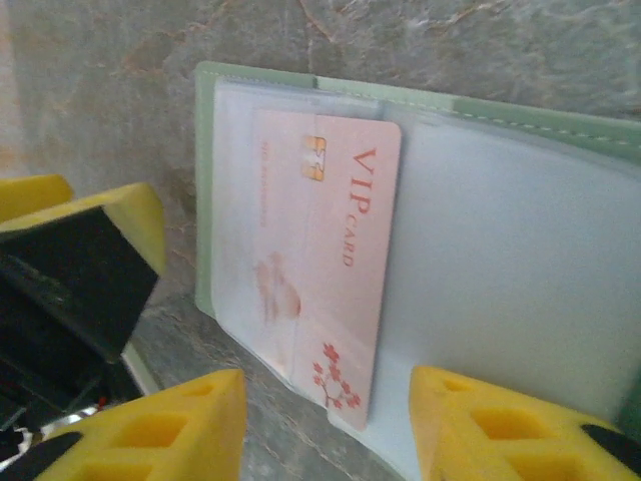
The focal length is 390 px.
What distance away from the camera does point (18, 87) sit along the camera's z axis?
441 mm

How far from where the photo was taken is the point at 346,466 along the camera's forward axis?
5.33 inches

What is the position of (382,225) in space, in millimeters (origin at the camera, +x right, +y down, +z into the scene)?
(15, -3, 102)

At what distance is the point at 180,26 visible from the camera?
6.46 inches

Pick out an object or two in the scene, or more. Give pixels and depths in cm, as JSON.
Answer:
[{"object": "pale pink credit card", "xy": [326, 261], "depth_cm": 12.0}, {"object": "open green card holder", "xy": [204, 179], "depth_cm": 17.1}]

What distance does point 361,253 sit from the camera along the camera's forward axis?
10.8 cm

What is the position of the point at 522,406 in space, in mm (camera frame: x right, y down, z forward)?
(36, 31, 71)

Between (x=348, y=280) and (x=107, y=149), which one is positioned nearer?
(x=348, y=280)

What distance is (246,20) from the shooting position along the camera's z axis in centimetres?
13.2

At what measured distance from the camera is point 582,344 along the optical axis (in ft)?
0.248

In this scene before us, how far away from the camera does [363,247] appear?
10.8 cm

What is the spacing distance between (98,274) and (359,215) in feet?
0.311

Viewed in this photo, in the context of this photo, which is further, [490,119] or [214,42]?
[214,42]

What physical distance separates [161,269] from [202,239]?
0.093ft

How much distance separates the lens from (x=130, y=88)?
0.213 metres

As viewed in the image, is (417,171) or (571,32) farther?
(417,171)

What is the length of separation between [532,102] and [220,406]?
8.5 centimetres
